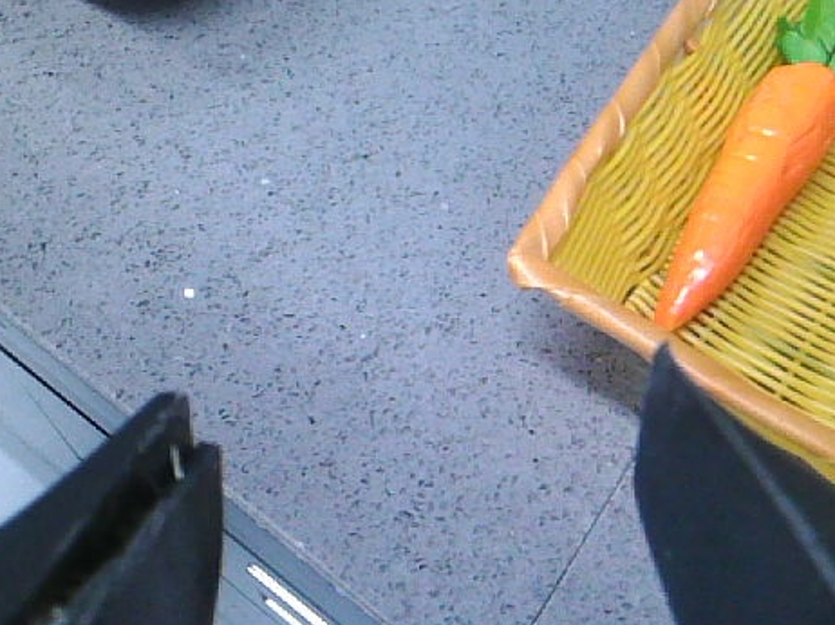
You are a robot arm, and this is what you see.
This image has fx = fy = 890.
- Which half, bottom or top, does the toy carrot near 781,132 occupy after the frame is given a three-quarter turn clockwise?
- Top.
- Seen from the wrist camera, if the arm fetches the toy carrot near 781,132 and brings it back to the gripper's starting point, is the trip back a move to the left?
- Yes.
